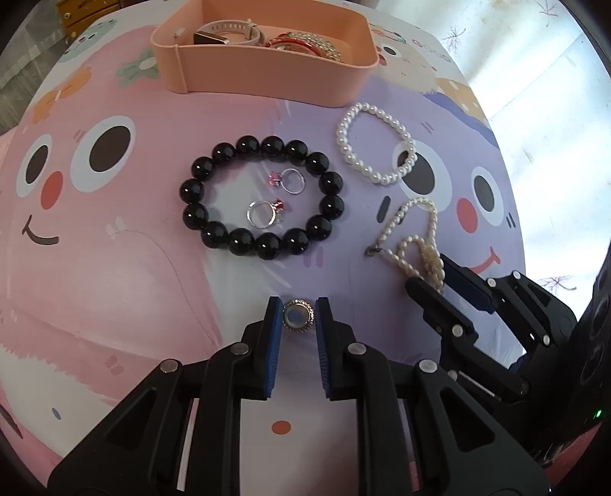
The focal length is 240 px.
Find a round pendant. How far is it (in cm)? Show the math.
Location: (299, 316)
Opposite edges: (299, 298), (299, 332)
Size in the image = 332 − 298 = 34 px
True size ≈ 2.0 cm
Distance = focal length × true size / size in the image = 240 × 2.0 / 34 = 14.1 cm
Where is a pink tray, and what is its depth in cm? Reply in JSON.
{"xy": [267, 73], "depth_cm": 13.3}
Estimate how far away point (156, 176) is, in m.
0.131
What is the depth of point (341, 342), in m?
0.083
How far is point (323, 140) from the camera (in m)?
0.159
